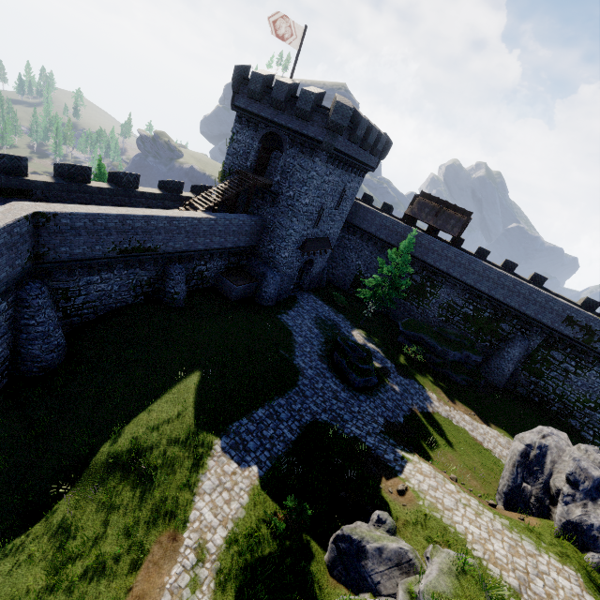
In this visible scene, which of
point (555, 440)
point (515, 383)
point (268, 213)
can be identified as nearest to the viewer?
point (555, 440)

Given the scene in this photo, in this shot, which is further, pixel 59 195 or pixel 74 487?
pixel 59 195

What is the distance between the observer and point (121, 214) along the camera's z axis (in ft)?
53.8

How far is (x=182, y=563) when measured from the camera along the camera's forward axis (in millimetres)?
10273

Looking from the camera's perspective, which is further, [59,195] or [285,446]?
[59,195]

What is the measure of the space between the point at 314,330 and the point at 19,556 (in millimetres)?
20878

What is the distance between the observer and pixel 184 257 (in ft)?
71.8

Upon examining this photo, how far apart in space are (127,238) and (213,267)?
863cm

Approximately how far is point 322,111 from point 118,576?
2702cm

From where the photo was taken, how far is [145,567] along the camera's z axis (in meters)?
10.4

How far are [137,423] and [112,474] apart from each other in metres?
2.32

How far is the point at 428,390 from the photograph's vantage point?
25.6 metres

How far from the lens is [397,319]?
36875 mm

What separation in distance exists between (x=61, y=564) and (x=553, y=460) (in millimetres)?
20681

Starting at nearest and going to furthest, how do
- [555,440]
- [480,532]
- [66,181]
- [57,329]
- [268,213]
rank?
[480,532]
[555,440]
[57,329]
[66,181]
[268,213]

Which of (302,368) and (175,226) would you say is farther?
(302,368)

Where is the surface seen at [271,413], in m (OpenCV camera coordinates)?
(-1.62, 6.46, 17.02)

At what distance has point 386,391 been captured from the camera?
22891 millimetres

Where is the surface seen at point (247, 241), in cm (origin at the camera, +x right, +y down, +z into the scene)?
(-467, -517, 2647)

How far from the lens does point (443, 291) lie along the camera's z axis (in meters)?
33.5

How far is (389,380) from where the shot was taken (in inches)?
962

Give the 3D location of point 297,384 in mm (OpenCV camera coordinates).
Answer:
(-155, 5612, 19844)

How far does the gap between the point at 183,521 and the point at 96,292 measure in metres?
13.7
